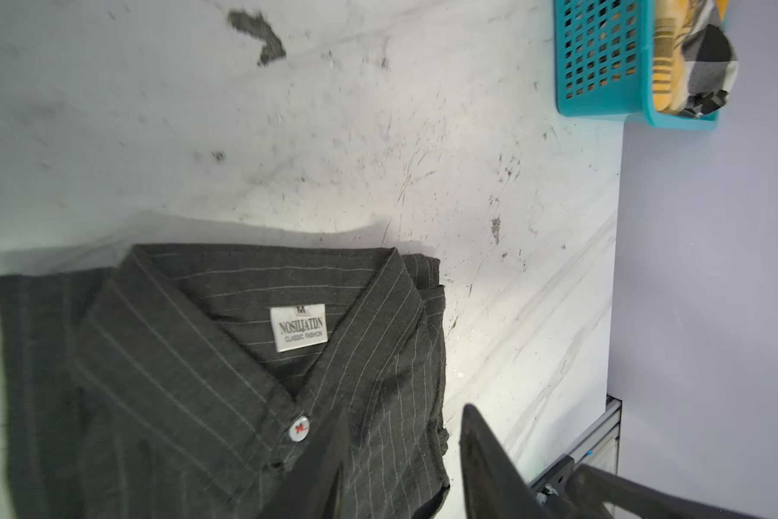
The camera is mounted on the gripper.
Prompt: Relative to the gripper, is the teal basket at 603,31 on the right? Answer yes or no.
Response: Yes

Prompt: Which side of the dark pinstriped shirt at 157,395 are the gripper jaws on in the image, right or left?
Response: right

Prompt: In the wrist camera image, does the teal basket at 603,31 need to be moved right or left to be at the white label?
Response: left

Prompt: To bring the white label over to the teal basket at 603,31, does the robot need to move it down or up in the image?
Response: up

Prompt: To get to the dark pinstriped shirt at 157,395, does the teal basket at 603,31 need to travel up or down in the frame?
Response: down

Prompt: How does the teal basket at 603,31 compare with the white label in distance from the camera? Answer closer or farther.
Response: farther

